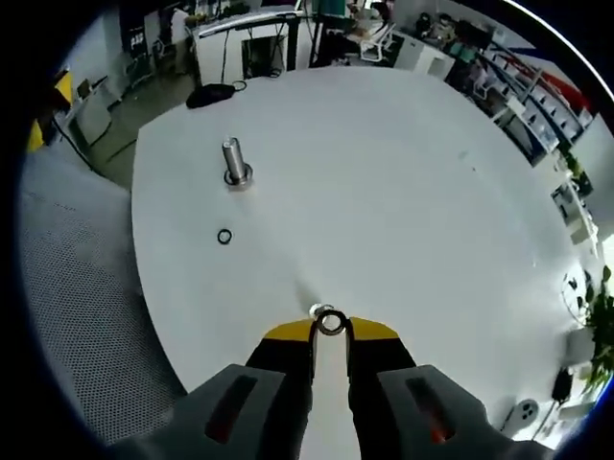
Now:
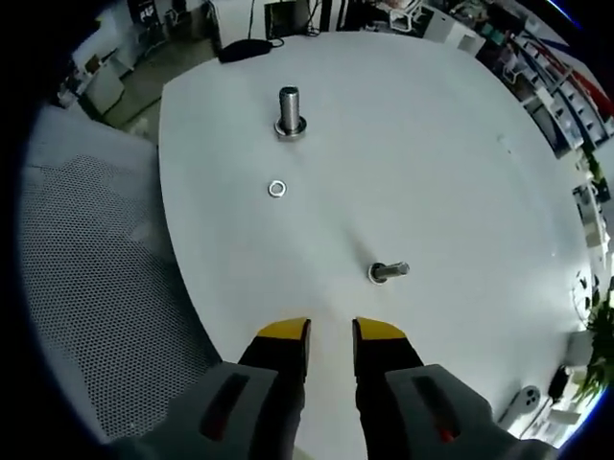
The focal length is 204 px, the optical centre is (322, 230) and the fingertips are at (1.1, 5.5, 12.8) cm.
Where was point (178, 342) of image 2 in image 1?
[148, 373]
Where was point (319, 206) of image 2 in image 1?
[263, 252]
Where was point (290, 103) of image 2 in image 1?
[232, 155]
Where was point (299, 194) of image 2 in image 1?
[246, 240]
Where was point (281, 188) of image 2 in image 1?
[230, 236]
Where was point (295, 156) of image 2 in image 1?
[243, 204]
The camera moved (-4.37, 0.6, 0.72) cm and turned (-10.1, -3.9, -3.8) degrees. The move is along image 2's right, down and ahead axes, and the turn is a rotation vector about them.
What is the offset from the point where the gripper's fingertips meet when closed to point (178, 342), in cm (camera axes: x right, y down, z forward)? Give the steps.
Match in image 1: (148, 373)
Lens distortion: too large to triangulate
Estimated depth: about 14.6 cm
Right of the camera: about -14.8 cm
Down from the camera: about 11.6 cm
Offset = (right, down, depth) - fingertips = (-14.8, 11.6, 14.6) - (1.1, 5.5, 12.8) = (-15.9, 6.1, 1.8) cm
If I closed now, would that point be between the fingertips? no
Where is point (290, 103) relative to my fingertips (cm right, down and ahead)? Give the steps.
Match in image 1: (232, 155)
Lens distortion: too large to triangulate
Estimated depth: about 16.6 cm
Right of the camera: about -3.1 cm
Down from the camera: about -12.2 cm
Offset = (right, down, depth) - fingertips = (-3.1, -12.2, 16.6) - (1.1, 5.5, 12.8) = (-4.2, -17.7, 3.8) cm
If I closed now, would that point be between the fingertips? no
